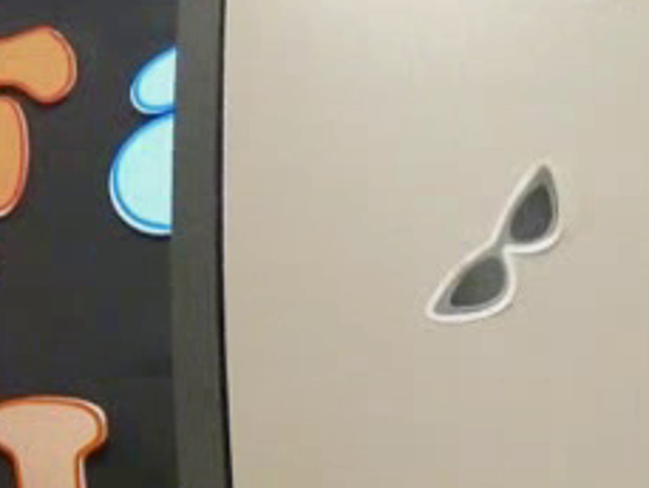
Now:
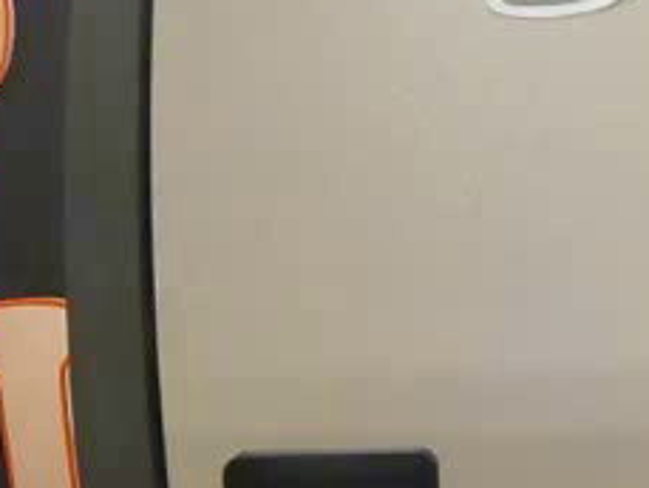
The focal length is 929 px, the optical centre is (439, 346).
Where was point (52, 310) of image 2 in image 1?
[70, 410]
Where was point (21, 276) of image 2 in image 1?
[39, 377]
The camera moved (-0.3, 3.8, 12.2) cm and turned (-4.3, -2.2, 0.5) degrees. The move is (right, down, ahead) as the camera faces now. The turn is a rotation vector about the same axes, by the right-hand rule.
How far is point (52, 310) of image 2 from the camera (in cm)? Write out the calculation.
Match in image 1: (70, 410)
Lens distortion: too large to triangulate
Estimated depth ≈ 67.6 cm
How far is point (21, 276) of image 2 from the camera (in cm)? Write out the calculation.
Match in image 1: (39, 377)
Lens distortion: too large to triangulate
Estimated depth ≈ 69.6 cm
